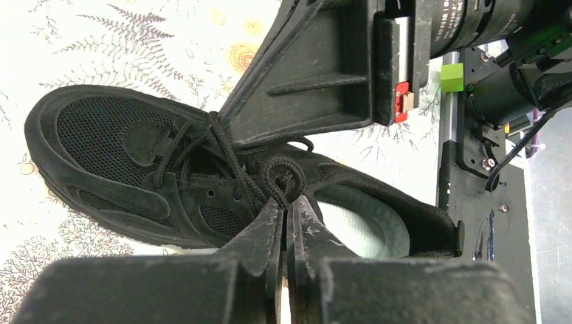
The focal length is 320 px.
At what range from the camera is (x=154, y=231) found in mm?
196

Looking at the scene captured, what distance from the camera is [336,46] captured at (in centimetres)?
15.4

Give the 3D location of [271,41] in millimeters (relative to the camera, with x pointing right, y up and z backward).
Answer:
(-7, 57, -151)

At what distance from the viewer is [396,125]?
1.159 ft

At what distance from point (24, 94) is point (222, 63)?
15.5 cm

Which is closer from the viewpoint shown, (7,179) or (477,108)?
(7,179)

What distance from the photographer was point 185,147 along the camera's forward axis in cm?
18.8

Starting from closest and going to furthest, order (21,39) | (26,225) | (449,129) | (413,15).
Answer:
(413,15)
(26,225)
(21,39)
(449,129)

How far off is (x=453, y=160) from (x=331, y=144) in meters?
0.15

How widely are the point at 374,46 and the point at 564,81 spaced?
0.26 meters

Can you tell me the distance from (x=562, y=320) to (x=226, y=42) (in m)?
0.47

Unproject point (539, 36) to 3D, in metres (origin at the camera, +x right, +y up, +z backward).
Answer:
(0.162, 0.080, -0.196)

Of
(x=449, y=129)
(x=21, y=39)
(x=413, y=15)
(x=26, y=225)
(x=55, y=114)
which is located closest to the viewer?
(x=413, y=15)

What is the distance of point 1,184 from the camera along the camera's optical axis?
0.22 m

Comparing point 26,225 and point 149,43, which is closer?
point 26,225

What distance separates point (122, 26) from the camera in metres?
0.28

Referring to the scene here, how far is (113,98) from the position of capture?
200 mm

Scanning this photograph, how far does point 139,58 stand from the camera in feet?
0.91

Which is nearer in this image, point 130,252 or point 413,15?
point 413,15

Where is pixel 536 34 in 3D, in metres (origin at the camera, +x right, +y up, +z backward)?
(0.160, 0.082, -0.197)

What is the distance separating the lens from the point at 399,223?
21.3cm

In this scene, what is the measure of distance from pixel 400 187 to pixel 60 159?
0.29 m

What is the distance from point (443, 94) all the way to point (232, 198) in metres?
0.34
